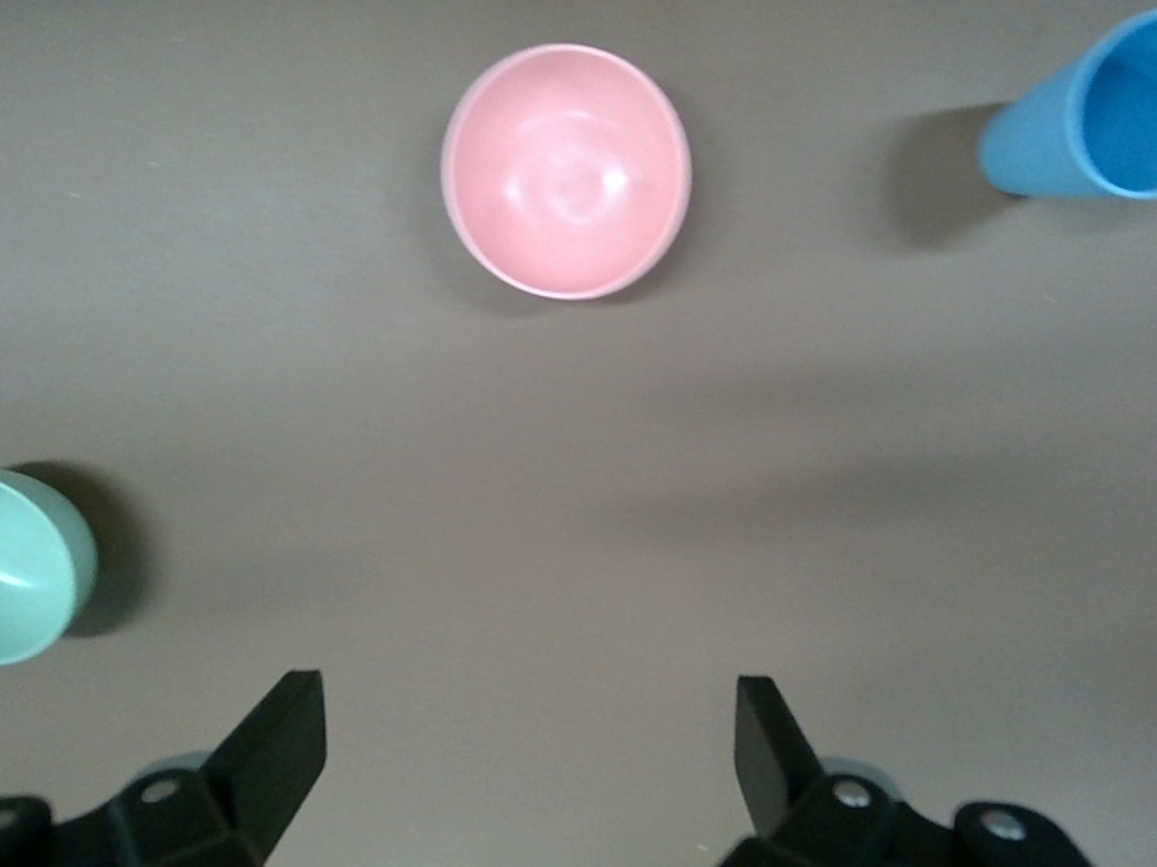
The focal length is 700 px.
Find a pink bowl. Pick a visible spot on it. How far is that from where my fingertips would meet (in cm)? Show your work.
Where the fingertips would meet: pixel (537, 690), depth ≈ 16.4 cm
Pink bowl: pixel (564, 152), depth ≈ 42.1 cm
Forward = object depth − fingertip depth = 42.1 − 16.4 = 25.7 cm
Right of the fingertips ≈ 0.0 cm
Down from the fingertips ≈ -23.1 cm
Distance = √(forward² + right² + down²) = √(25.7² + 0.0² + (-23.1)²) = 34.6 cm
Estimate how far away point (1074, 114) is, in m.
0.330
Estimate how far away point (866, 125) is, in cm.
42.7
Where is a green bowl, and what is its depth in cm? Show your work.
Position in the image: (46, 537)
Opposite edges: (48, 486), (48, 645)
Size in the image = 645 − 486 = 159 px
Real size ≈ 10.6 cm
Distance from the camera = focal length × real size ÷ size in the image = 700 × 10.6 ÷ 159 = 46.7 cm
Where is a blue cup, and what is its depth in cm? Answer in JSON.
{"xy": [1042, 145], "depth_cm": 36.1}
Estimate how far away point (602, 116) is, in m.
0.408
